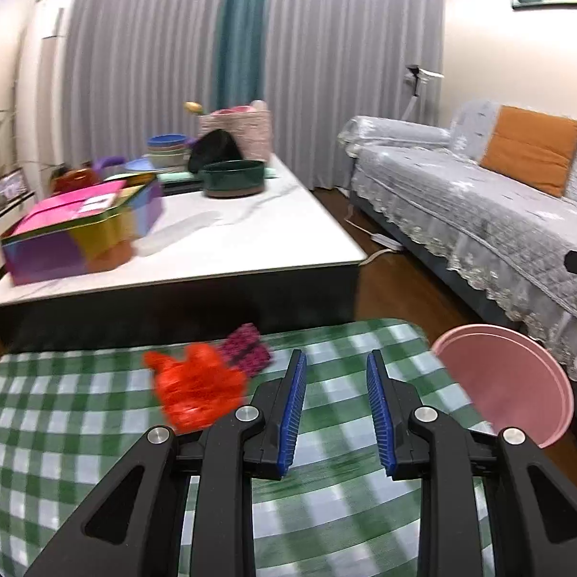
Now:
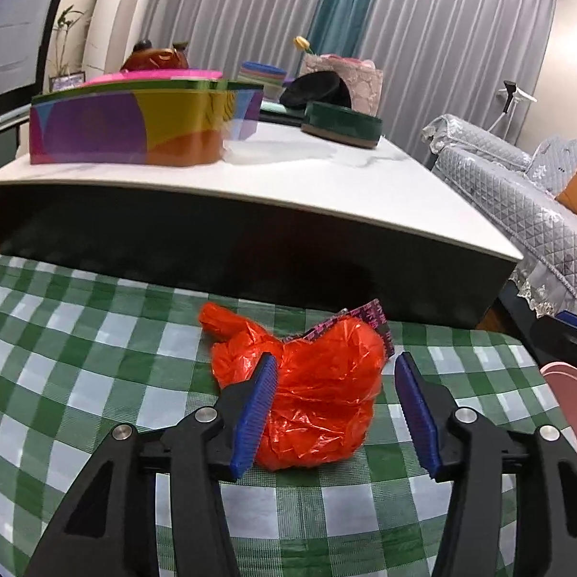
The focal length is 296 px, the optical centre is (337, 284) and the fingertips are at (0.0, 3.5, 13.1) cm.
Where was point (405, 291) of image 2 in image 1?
[289, 307]
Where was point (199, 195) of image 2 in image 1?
[125, 288]
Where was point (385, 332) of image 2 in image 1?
[261, 345]
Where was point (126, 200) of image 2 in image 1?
[83, 300]
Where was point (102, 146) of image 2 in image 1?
[58, 267]
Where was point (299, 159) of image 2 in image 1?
[189, 234]
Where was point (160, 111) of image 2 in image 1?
[86, 239]
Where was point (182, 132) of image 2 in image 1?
[104, 249]
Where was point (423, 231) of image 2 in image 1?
[282, 267]
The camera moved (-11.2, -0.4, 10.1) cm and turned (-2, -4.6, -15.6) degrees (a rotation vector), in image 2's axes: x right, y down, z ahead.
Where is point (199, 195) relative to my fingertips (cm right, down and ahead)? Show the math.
Match in image 1: (125, 288)
Lens distortion: too large to triangulate
Estimated depth ≈ 18.3 cm
Right of the camera ≈ -9.6 cm
Down from the camera ≈ -6.2 cm
From the fingertips = (right, down, depth) − fingertips = (-9.6, -6.2, 18.3) − (0.0, 3.5, 13.1) = (-9.6, -9.7, 5.2) cm
Between the fingers? no
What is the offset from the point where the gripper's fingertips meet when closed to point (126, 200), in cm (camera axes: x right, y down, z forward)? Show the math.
Match in image 1: (83, 300)
Lens distortion: too large to triangulate
Estimated depth ≈ 17.6 cm
Right of the camera ≈ -16.1 cm
Down from the camera ≈ -6.4 cm
From the fingertips = (right, down, depth) − fingertips = (-16.1, -6.4, 17.6) − (0.0, 3.5, 13.1) = (-16.1, -9.9, 4.5) cm
Between the fingers? no
